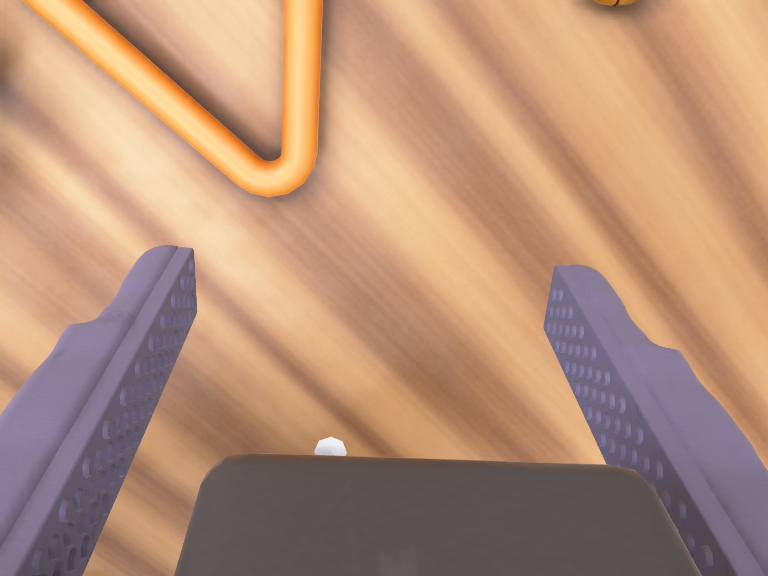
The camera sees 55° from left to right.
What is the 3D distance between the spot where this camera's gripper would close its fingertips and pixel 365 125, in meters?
0.134

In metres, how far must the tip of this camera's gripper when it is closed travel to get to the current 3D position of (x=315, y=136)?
0.126

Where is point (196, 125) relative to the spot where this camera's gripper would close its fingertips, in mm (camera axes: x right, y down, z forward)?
(-67, -61, 103)

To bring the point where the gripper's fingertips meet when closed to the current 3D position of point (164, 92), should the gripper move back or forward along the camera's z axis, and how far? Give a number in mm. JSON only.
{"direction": "forward", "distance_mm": 98}

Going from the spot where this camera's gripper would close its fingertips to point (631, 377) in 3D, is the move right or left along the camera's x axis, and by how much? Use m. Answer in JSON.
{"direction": "right", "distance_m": 0.044}

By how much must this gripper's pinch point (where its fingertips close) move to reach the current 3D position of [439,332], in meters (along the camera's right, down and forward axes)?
(0.027, 0.020, 0.161)

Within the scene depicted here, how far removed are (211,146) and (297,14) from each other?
5.8 cm

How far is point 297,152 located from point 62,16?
0.092 m

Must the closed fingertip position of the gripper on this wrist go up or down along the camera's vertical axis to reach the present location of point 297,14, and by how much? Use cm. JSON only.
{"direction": "up", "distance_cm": 9.6}

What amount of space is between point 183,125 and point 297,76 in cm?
4.6

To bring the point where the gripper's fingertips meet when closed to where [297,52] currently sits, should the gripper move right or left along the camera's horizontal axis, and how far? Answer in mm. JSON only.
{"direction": "left", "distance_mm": 29}

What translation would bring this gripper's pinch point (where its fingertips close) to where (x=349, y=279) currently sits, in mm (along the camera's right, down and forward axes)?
(-13, -4, 148)

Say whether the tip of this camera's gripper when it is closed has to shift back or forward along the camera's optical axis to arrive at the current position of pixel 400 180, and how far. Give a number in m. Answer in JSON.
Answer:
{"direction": "forward", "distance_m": 0.129}

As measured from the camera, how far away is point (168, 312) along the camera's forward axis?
0.141 m

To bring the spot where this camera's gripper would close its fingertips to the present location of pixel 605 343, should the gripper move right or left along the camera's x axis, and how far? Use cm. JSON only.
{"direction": "right", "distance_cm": 4.3}

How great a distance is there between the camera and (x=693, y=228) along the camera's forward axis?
311 millimetres

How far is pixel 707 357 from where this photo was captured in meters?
0.340

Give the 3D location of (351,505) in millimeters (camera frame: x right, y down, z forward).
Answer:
(-2, 14, 45)

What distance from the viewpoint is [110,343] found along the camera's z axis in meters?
0.122

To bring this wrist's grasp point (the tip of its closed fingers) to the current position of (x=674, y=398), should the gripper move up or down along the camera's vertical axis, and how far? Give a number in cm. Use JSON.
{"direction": "down", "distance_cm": 1.8}
